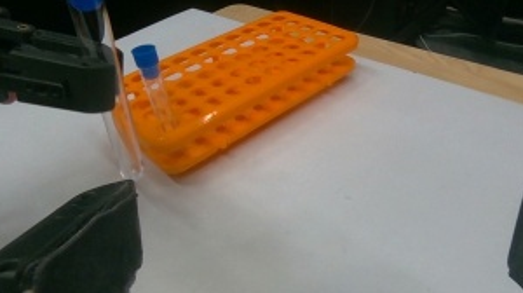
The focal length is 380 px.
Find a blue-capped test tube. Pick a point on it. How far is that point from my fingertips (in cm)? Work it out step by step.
Where the fingertips would meet: at (315, 196), depth ≈ 11.2 cm
Blue-capped test tube: at (143, 53), depth ≈ 25.0 cm
Ahead = object depth − fingertip depth = 25.0 − 11.2 = 13.8 cm
Right of the fingertips ≈ -10.2 cm
Down from the fingertips ≈ -8.6 cm
Total distance = √(ahead² + right² + down²) = √(13.8² + (-10.2)² + (-8.6)²) = 19.2 cm
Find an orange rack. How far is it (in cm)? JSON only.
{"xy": [251, 74], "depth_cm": 34.8}
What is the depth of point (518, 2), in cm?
173.5
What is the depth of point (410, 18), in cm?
171.6
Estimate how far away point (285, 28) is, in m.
0.418
